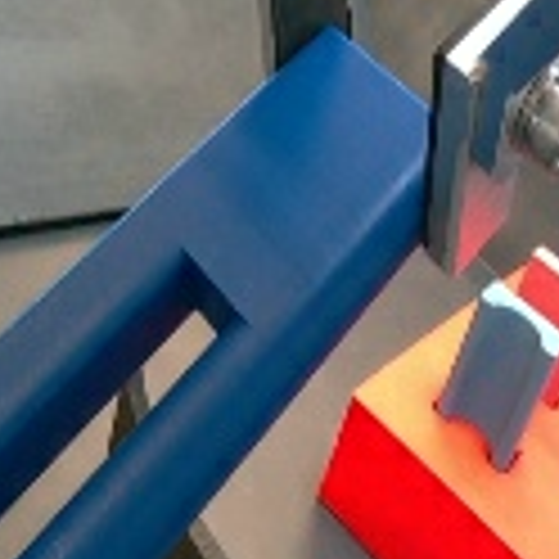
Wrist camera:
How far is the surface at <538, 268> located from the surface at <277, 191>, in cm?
The distance from the surface at <538, 268> to the surface at <277, 191> is 26.5 centimeters.
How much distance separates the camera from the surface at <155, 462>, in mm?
The range from the camera to the surface at <155, 462> is 109 millimeters.
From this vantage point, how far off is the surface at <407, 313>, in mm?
The surface at <407, 313> has a depth from the camera of 490 millimeters.
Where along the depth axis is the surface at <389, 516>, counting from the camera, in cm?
From the lens, the surface at <389, 516> is about 31.4 centimeters away.
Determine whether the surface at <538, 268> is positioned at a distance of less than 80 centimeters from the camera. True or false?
True.
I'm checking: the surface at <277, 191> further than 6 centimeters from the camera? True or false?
True.
